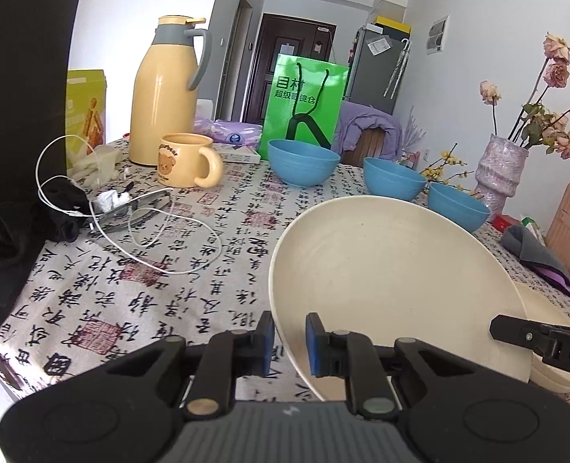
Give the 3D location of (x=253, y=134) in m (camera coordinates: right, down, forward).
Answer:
(-0.080, -0.249, 0.741)

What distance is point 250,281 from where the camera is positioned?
0.302m

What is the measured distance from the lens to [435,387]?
5.9cm

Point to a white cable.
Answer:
(122, 246)

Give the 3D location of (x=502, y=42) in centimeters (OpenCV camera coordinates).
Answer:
(116.5, -105.2, 106.2)

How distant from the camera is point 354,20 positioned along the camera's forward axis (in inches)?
151.84

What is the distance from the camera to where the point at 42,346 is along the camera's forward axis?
0.166 meters

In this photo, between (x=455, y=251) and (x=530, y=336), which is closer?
(x=530, y=336)

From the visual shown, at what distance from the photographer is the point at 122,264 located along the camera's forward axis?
10.92 inches

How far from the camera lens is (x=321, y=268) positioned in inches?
8.13

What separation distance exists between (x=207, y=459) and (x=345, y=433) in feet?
0.088

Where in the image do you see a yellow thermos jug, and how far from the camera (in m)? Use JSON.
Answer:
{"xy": [167, 90], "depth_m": 0.494}

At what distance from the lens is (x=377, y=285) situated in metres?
0.218

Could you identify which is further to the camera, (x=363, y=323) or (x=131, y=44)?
(x=131, y=44)

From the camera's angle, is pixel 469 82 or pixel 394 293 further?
pixel 469 82

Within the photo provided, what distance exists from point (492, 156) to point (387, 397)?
0.843m

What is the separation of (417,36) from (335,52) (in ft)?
6.824

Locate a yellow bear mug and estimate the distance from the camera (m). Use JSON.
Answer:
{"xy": [185, 160], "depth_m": 0.460}

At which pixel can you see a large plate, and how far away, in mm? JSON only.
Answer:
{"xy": [388, 283], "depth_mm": 221}

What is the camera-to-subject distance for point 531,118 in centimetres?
55.7

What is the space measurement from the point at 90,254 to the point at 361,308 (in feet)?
0.914
